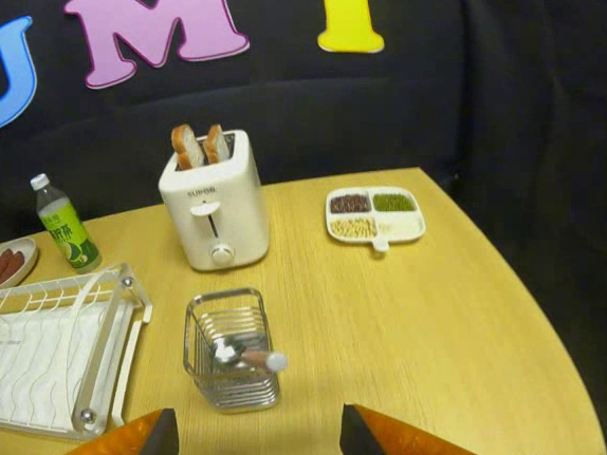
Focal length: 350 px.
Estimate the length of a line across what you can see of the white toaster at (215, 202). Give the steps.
Actual size ≈ 12.1 cm
Edge pixels: (170, 215), (261, 190)
Size in pixels = √((261 - 170)² + (215 - 190)²) = 94 px
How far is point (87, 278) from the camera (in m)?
0.42
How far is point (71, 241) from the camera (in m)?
0.51
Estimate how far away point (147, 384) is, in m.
0.35
